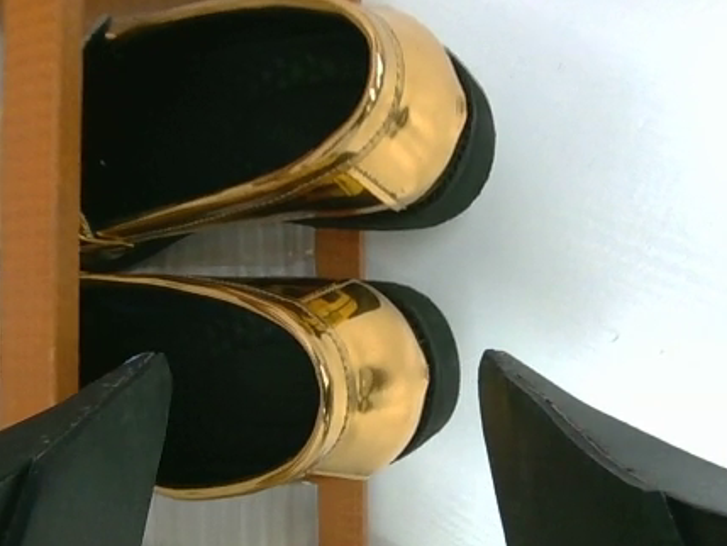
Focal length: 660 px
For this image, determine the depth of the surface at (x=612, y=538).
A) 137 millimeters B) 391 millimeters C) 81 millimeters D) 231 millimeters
C
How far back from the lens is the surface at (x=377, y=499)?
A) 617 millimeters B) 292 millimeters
B
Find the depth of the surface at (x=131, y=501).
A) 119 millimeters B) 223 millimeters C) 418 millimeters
A
